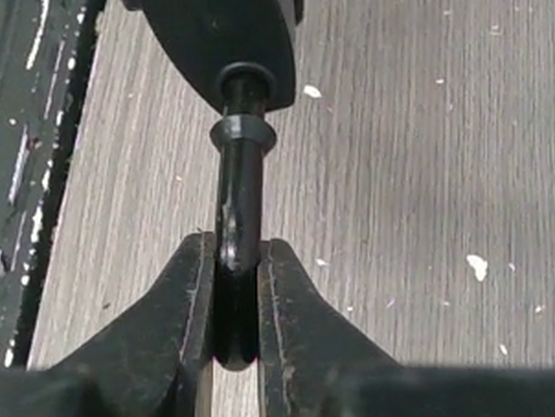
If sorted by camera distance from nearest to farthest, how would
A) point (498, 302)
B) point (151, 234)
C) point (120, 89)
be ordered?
point (498, 302), point (151, 234), point (120, 89)

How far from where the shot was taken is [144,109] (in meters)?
0.348

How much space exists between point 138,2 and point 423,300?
0.597ft

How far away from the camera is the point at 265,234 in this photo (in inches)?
12.42

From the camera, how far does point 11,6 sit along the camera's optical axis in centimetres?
38.5

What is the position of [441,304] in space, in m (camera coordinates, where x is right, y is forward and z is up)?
(0.065, 0.291, -0.037)

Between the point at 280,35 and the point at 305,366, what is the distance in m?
0.083

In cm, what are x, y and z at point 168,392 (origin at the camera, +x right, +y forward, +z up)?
(-1.1, 7.2, -1.8)

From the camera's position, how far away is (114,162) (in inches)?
13.51

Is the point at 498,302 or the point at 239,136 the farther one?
the point at 498,302

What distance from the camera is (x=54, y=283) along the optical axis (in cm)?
33.2

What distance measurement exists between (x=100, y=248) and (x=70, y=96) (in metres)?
0.085

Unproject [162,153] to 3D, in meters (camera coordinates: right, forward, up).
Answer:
(-0.054, 0.338, 0.026)

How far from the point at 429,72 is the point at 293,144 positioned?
0.068 m

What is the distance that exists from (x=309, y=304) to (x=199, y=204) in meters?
0.226

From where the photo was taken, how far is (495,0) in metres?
0.322

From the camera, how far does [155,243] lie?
0.326m

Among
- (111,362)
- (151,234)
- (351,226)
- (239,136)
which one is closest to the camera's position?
(111,362)

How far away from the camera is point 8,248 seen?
1.125ft

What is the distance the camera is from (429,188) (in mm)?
305

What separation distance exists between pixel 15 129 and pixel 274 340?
30.6 cm

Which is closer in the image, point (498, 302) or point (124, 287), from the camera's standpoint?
point (498, 302)

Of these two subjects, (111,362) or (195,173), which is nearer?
(111,362)
